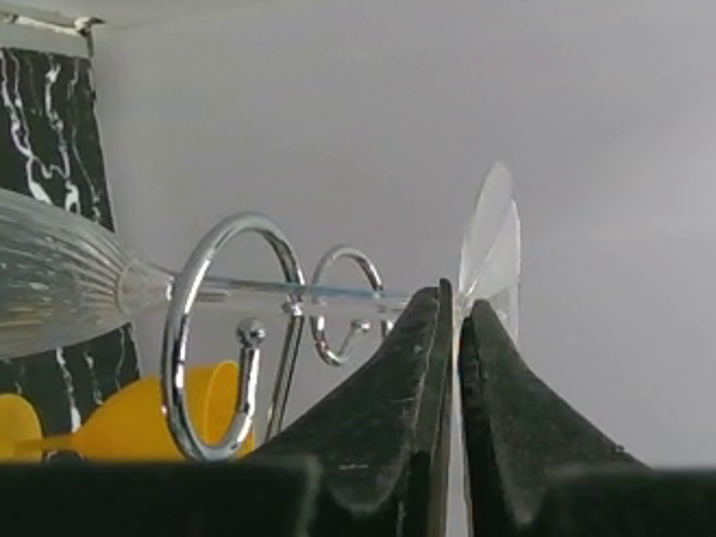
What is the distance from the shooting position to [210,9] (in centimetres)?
79.8

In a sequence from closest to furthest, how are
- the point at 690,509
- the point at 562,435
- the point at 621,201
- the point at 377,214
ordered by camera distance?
the point at 690,509
the point at 562,435
the point at 621,201
the point at 377,214

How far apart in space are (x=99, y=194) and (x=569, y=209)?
1.369 ft

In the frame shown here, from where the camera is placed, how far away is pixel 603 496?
1.27 inches

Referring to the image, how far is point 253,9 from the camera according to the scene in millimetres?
804

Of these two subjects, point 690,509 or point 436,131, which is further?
point 436,131

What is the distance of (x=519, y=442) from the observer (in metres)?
0.08

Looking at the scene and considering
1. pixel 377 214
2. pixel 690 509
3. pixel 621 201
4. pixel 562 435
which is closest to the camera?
pixel 690 509

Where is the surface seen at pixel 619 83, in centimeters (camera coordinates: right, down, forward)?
(23.2, -16.4, 72.8)

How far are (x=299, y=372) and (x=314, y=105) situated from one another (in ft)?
0.84

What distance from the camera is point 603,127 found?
2.412 feet

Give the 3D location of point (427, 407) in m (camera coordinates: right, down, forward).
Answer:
(0.008, 0.015, 0.094)

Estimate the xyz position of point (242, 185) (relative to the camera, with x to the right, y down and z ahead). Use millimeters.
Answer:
(-108, -80, 828)

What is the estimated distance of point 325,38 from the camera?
2.599 feet

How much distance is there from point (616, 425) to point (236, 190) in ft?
1.36

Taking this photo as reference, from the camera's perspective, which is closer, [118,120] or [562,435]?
[562,435]

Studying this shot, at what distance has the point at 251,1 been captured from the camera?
0.78 meters

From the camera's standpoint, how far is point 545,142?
75.0cm

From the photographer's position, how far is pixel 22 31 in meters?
0.70

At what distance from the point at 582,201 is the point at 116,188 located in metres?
0.43

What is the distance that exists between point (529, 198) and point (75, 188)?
1.282 feet

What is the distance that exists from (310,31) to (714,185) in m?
0.40
